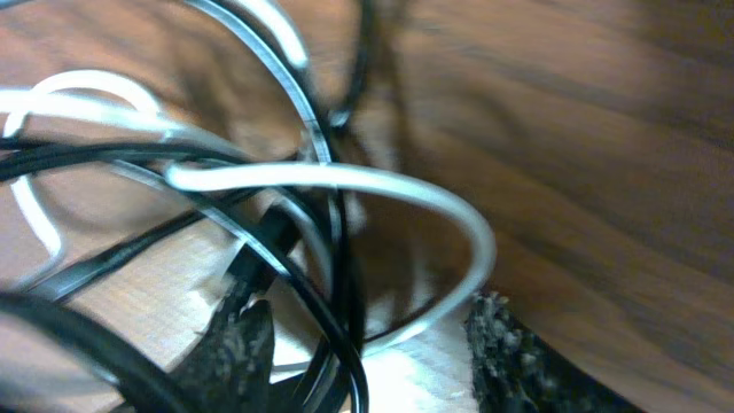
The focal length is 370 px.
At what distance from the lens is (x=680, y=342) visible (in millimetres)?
86

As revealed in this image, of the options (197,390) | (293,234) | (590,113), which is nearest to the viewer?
(197,390)

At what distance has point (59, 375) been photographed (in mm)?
141

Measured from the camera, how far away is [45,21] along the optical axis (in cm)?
11.8

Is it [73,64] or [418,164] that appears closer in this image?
[418,164]

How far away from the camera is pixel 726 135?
7.8 cm

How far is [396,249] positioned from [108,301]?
10.4 centimetres

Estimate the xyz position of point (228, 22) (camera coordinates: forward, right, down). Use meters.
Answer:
(0.102, -0.037, -0.051)

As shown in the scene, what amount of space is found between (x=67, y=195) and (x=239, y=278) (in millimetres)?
73

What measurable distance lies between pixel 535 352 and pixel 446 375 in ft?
0.131

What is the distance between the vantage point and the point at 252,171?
0.099 meters

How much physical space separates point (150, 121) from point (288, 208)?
0.053 m

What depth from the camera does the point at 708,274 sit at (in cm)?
8.3

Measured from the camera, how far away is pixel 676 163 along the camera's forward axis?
8.1 centimetres

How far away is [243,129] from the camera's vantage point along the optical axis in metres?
0.106

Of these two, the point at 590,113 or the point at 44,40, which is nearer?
the point at 590,113

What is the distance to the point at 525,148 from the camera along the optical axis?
88 mm

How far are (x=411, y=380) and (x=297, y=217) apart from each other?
0.056 meters

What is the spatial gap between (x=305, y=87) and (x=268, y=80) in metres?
0.011

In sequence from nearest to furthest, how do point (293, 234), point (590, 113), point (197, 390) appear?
point (197, 390) → point (590, 113) → point (293, 234)

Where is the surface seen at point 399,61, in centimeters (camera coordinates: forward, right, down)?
(9.3, 0.9, -3.6)

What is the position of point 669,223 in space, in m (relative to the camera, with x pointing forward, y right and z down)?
(0.083, 0.069, 0.004)

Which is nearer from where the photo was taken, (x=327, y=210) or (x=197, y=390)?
(x=197, y=390)
